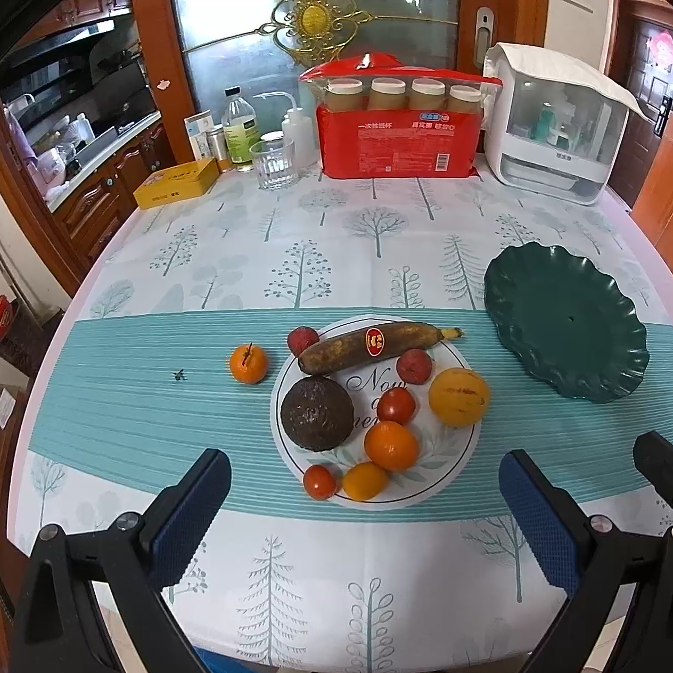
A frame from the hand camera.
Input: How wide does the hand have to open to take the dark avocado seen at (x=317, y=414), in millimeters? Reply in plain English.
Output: Measured across, the dark avocado seen at (x=317, y=414) comes to 60 mm.
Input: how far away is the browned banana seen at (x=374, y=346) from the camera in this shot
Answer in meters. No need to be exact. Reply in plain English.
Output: Looking through the camera, the browned banana seen at (x=374, y=346) is about 0.30 m away.
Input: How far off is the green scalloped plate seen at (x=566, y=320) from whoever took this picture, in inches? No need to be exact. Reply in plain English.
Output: The green scalloped plate seen at (x=566, y=320) lies at roughly 14 in from the camera.
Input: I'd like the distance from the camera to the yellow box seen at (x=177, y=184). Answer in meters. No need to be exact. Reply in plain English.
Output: Relative to the camera, the yellow box seen at (x=177, y=184) sits at a depth of 0.52 m.
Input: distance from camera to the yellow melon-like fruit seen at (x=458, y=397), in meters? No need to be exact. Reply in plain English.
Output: The camera is separated from the yellow melon-like fruit seen at (x=458, y=397) by 0.26 m.
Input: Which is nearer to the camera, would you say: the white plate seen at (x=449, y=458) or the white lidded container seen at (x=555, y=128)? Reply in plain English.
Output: Of the white plate seen at (x=449, y=458) and the white lidded container seen at (x=555, y=128), the one in front from the camera's view is the white plate.
